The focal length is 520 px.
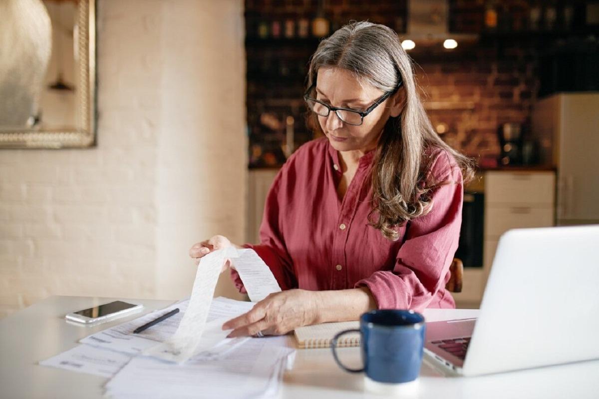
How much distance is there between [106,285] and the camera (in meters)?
2.49

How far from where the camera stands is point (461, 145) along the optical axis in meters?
4.31

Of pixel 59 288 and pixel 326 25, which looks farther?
pixel 326 25

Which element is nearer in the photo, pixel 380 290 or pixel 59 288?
pixel 380 290

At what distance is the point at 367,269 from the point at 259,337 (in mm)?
485

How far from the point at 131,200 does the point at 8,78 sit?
81 centimetres

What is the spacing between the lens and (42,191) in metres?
2.48

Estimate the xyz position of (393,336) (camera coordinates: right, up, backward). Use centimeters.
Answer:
(12, -18, -68)

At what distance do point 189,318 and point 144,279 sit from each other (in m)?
1.65

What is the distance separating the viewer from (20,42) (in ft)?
7.96

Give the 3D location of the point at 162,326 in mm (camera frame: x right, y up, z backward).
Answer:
(-265, -246, -1010)

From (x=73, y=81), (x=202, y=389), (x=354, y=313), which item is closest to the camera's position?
(x=202, y=389)

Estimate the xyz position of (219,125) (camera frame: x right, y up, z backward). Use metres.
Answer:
(-0.48, 0.45, -3.13)

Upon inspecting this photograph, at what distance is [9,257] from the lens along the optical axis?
8.23 feet

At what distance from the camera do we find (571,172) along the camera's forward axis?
3.64 m

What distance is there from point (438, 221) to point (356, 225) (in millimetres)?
231

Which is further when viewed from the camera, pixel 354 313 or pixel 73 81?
pixel 73 81

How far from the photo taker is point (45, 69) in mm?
2406

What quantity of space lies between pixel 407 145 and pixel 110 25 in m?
1.70

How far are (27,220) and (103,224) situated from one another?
0.37 metres

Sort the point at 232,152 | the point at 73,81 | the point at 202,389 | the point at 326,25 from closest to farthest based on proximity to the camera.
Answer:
the point at 202,389 < the point at 73,81 < the point at 232,152 < the point at 326,25

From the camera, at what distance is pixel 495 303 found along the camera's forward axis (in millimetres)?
715

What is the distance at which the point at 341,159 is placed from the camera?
1.54m
